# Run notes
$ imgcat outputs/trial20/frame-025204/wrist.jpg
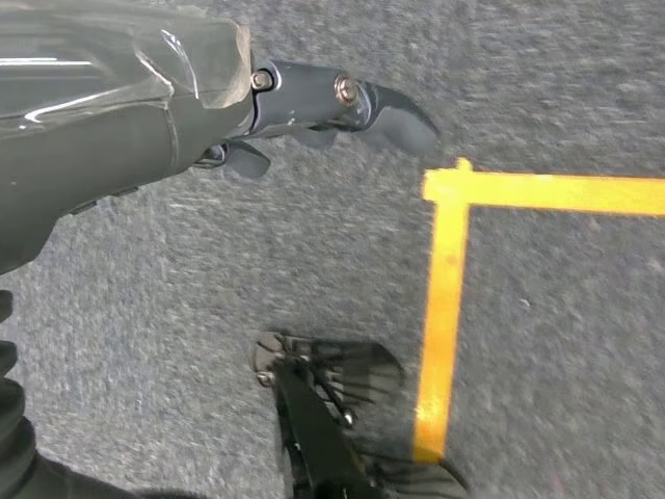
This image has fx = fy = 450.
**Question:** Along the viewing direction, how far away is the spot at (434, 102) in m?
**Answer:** 0.365

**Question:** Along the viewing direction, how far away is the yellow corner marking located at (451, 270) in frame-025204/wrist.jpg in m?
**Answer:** 0.368

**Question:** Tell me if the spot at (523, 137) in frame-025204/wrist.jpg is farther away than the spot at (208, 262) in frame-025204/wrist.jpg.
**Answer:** no

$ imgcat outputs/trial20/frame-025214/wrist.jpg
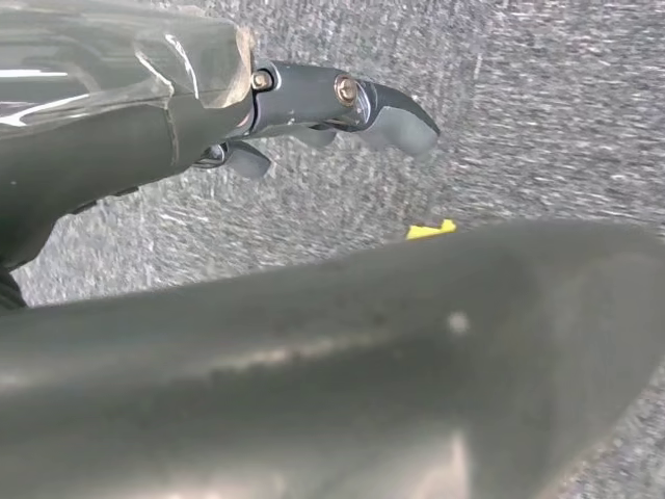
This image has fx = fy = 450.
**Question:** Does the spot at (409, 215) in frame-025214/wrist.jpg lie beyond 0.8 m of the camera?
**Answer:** no

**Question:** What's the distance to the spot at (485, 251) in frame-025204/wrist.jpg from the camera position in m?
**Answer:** 0.358

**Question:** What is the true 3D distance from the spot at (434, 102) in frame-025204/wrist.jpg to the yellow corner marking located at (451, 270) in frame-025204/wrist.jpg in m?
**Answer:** 0.138

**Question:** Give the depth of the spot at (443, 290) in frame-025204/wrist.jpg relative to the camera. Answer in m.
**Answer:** 0.371

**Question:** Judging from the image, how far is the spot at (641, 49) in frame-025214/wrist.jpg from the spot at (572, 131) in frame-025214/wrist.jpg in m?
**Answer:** 0.066

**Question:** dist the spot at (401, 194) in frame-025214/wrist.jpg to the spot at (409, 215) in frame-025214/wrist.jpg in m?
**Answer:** 0.019

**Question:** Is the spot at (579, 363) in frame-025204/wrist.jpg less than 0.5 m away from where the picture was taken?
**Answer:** yes

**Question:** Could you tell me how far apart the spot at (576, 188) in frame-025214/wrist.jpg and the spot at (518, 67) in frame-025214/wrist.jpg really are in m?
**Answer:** 0.100

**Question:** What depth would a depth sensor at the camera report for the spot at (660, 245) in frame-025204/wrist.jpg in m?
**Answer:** 0.314

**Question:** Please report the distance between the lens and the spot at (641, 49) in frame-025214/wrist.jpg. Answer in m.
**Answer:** 0.306

